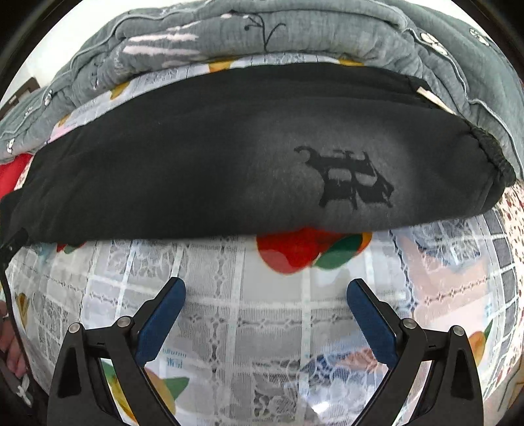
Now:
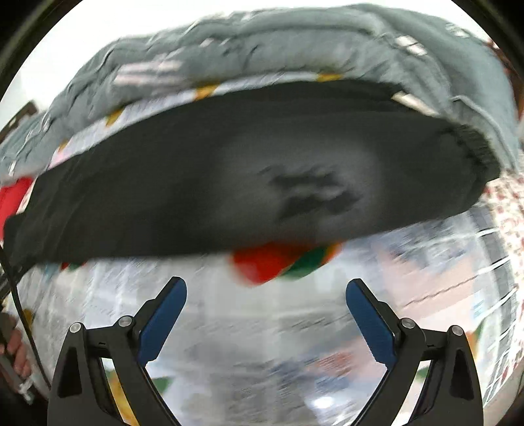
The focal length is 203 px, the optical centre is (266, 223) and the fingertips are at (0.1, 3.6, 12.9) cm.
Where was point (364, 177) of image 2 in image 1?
[395, 168]
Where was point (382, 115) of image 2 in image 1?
[408, 107]
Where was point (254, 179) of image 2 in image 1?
[284, 159]
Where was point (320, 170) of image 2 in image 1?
[352, 156]
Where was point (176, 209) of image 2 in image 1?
[195, 187]
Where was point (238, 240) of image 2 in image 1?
[268, 224]
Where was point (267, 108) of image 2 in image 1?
[290, 87]
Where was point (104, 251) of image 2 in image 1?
[108, 234]
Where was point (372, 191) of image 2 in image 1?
[403, 183]
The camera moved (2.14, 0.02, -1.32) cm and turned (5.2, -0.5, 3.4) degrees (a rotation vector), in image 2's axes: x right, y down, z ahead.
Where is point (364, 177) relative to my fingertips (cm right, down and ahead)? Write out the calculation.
In image 1: (395, 168)
Lens distortion: too large to triangulate
Estimated depth ≈ 15.2 cm
Right of the camera ≈ 8.2 cm
Down from the camera ≈ -3.8 cm
Offset = (right, down, depth) - fingertips = (8.2, -3.8, 15.2) - (0.1, 3.6, 12.9) = (8.1, -7.4, 2.3) cm
Between the fingers? no
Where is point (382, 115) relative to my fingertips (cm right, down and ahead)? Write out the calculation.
In image 1: (408, 107)
Lens distortion: too large to triangulate
Estimated depth ≈ 18.8 cm
Right of the camera ≈ 14.0 cm
Down from the camera ≈ -13.0 cm
Offset = (right, down, depth) - fingertips = (14.0, -13.0, 18.8) - (0.1, 3.6, 12.9) = (13.9, -16.6, 5.9) cm
Between the fingers? no
